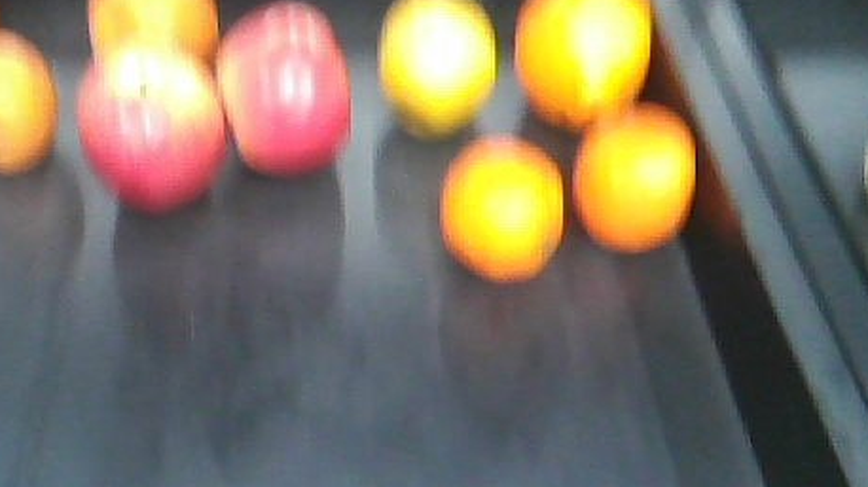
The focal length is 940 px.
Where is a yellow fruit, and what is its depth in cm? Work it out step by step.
Location: (436, 54)
Endpoints: (379, 59), (495, 59)
Size in pixels = 495 - 379 = 116 px
True size ~ 8.0 cm
Depth = focal length * true size / size in pixels = 940 * 8.0 / 116 = 64.8 cm
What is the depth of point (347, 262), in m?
0.613
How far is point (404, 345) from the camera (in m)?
0.570
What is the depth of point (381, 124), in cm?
70.0
